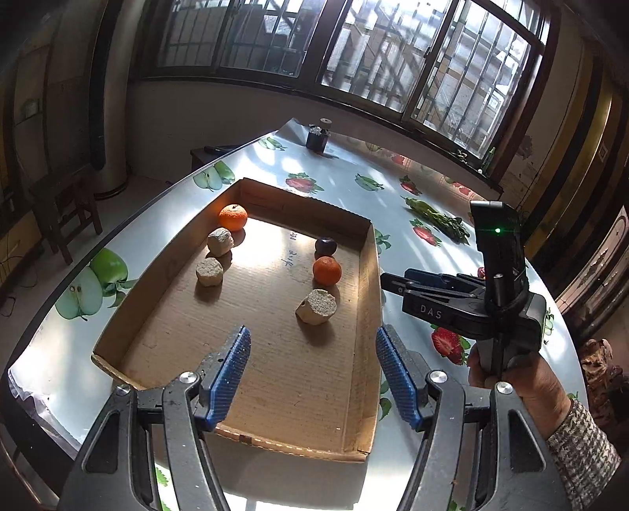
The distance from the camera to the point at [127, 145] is 134.5 cm.
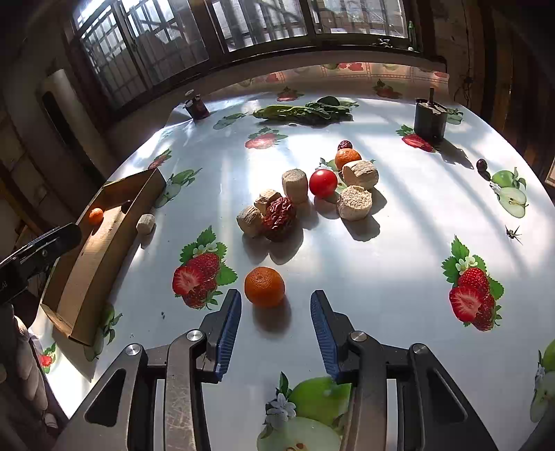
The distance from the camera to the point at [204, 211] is 25.9 cm.
